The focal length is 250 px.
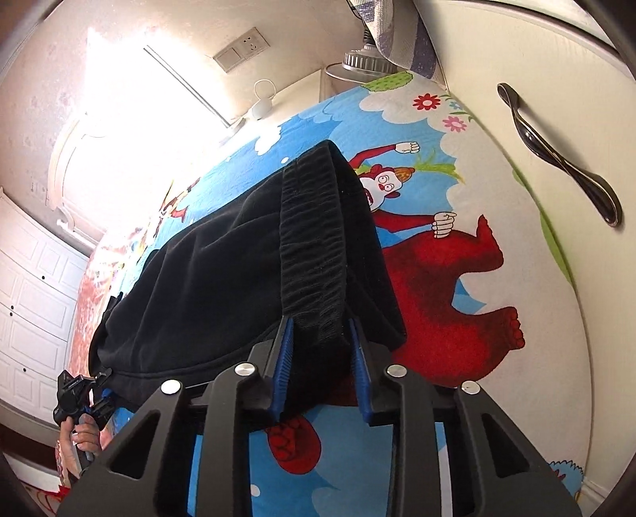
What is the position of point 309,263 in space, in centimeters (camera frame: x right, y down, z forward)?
(-0.6, 0.0, 14.1)

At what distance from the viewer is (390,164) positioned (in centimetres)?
21.1

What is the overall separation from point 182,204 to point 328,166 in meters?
0.442

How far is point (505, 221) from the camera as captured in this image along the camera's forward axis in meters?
0.135

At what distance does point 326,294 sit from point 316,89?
1.887ft

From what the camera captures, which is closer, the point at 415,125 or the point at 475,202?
the point at 475,202

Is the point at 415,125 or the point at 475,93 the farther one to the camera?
the point at 415,125

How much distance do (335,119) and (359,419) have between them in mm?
346

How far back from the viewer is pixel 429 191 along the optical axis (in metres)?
0.178

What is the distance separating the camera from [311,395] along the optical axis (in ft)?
0.479

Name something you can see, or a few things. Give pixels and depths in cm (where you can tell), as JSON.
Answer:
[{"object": "blue cartoon bed sheet", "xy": [457, 302], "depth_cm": 13.3}, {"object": "pants", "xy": [239, 271]}, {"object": "dark handle", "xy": [557, 159]}]

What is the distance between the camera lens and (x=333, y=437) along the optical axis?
0.132 m

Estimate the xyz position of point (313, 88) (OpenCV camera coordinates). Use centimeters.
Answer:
(-1.7, -44.4, 50.6)

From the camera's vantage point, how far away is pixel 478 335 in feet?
0.387

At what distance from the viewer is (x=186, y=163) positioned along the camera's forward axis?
0.817 m

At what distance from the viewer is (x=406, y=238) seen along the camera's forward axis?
0.171 meters

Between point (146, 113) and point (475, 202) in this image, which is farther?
point (146, 113)

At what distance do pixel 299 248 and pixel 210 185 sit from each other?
1.192ft
